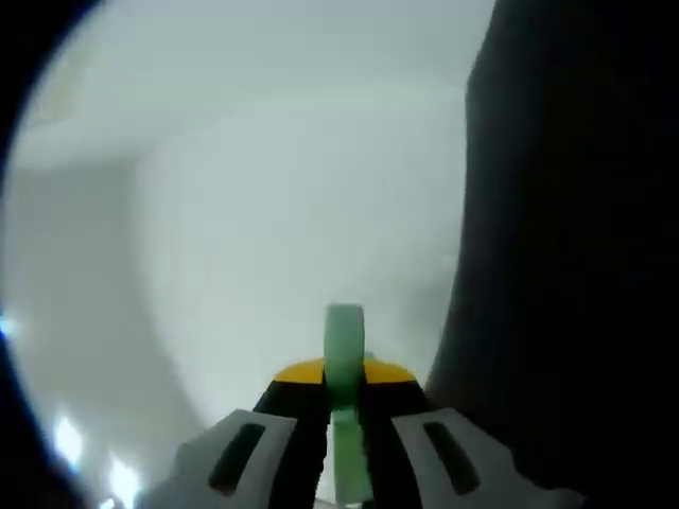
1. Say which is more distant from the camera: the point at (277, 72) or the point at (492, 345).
The point at (277, 72).
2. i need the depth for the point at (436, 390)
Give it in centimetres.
39.2 cm.
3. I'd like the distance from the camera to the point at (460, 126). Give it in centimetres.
38.2 cm.
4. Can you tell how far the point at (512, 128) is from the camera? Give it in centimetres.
16.2 cm.
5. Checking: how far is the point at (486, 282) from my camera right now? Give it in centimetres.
25.7 cm.
